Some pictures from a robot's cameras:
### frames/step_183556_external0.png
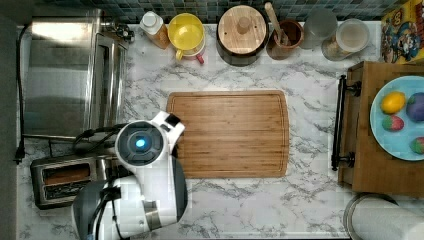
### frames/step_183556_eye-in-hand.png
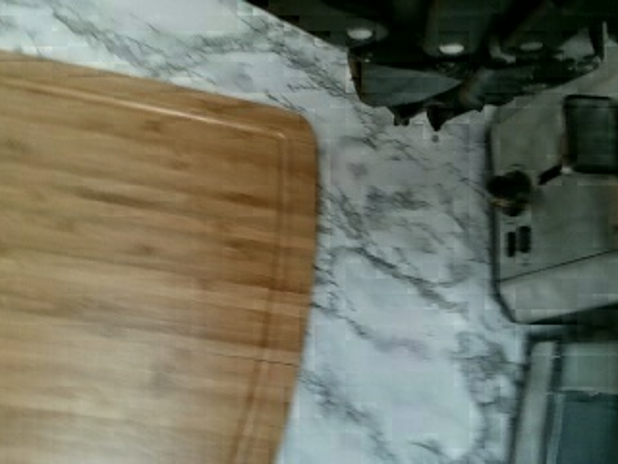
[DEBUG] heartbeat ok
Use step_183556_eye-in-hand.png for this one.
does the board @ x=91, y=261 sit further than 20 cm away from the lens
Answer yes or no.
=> Yes.
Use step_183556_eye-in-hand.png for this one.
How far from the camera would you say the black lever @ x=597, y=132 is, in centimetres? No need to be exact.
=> ~28 cm.
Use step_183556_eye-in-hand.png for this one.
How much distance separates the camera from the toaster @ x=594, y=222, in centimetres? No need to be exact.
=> ~30 cm.
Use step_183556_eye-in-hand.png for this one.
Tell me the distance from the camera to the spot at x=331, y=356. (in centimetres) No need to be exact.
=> ~39 cm.
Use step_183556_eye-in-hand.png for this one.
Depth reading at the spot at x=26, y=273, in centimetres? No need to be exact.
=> ~35 cm.
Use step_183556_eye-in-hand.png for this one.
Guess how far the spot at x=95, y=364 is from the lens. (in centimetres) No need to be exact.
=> ~35 cm.
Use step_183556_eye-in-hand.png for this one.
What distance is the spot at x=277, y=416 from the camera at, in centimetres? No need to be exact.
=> ~36 cm.
